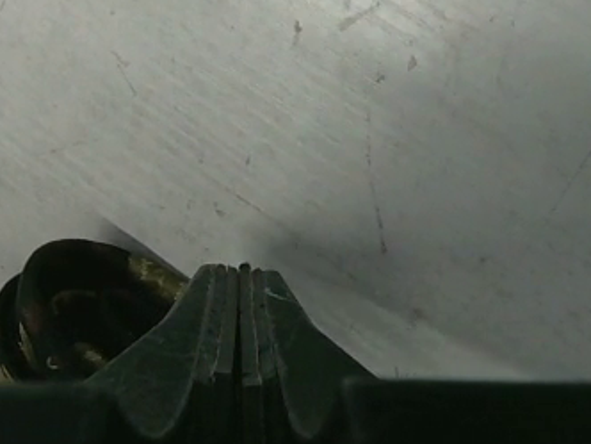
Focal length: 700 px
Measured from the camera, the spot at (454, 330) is 149 mm away.
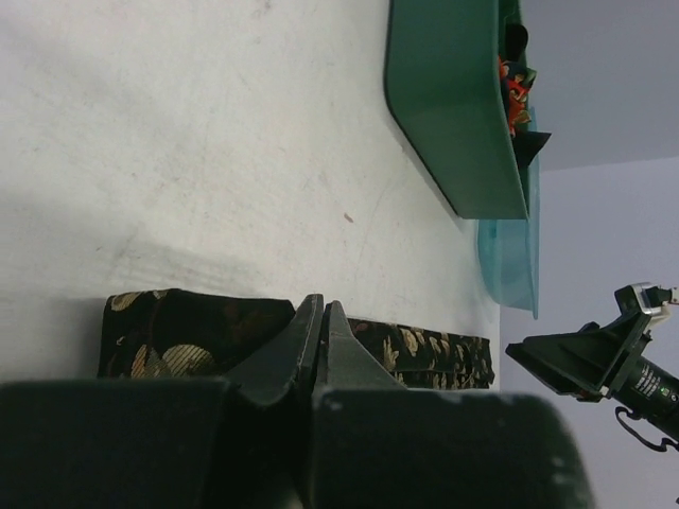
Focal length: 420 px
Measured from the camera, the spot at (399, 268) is 346 mm away.
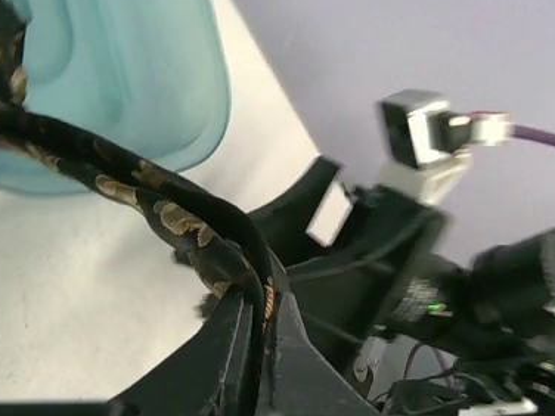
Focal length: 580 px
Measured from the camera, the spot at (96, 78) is 466 mm away.
